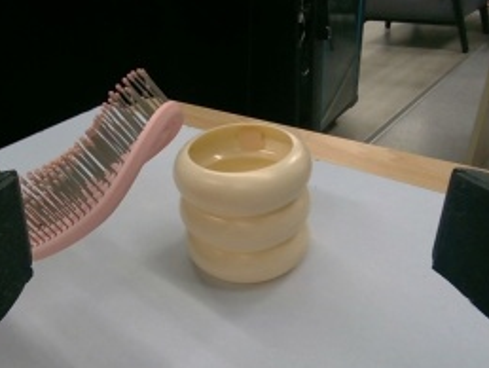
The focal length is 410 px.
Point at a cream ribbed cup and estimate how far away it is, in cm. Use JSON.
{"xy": [251, 224], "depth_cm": 29.3}
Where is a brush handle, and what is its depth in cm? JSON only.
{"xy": [165, 122], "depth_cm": 18.1}
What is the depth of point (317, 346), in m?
0.273
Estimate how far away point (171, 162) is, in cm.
51.1
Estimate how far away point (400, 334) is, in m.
0.272
